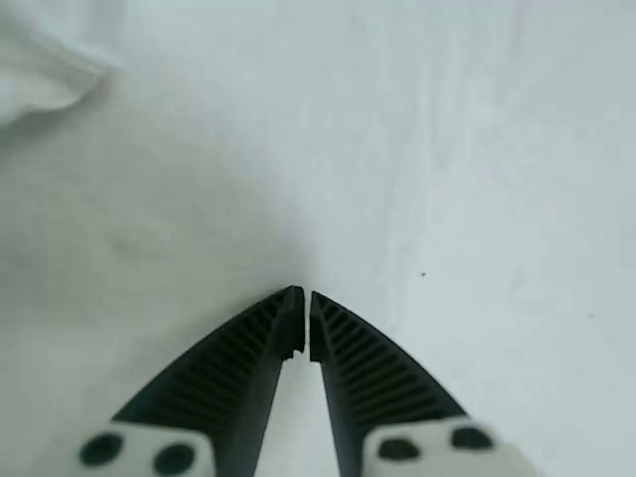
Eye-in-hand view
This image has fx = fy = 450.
In camera coordinates, the surface at x=193, y=217 has a depth of 0.121 metres.
The surface at x=191, y=210 sits 0.121 metres from the camera.
Between the surface at x=367, y=443 and the surface at x=137, y=141, the one that comes first in depth is the surface at x=367, y=443.
The surface at x=153, y=22 has a depth from the camera of 0.110 metres.
The depth of the surface at x=537, y=158 is 0.128 metres.
The depth at the surface at x=174, y=345 is 0.128 metres.
